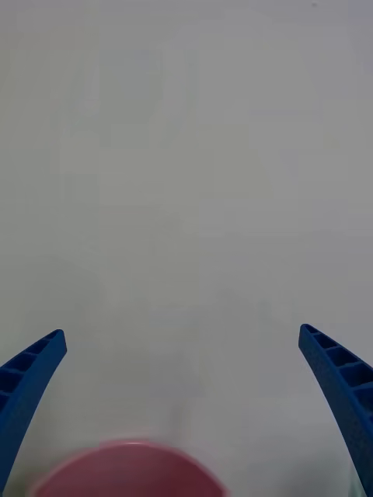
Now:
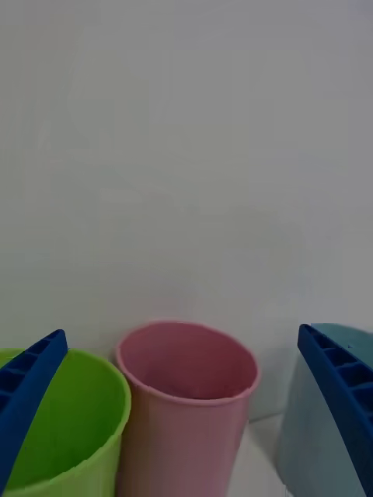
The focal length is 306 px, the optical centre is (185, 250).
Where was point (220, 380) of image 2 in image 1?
out of view
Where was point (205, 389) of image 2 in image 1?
out of view
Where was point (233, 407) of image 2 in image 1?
out of view
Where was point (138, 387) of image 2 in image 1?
out of view
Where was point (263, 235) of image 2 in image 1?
[292, 306]
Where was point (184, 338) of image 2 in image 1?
[151, 471]
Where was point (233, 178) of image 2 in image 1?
[241, 217]
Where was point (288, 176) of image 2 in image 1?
[338, 213]
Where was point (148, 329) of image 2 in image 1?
[88, 460]
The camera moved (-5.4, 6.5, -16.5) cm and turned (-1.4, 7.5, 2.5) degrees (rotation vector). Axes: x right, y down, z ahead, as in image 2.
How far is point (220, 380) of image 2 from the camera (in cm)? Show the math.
Match in image 1: out of view, so can't triangulate
Estimated depth: about 40.9 cm
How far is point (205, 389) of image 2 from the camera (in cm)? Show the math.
Match in image 1: out of view, so can't triangulate
Estimated depth: about 42.4 cm
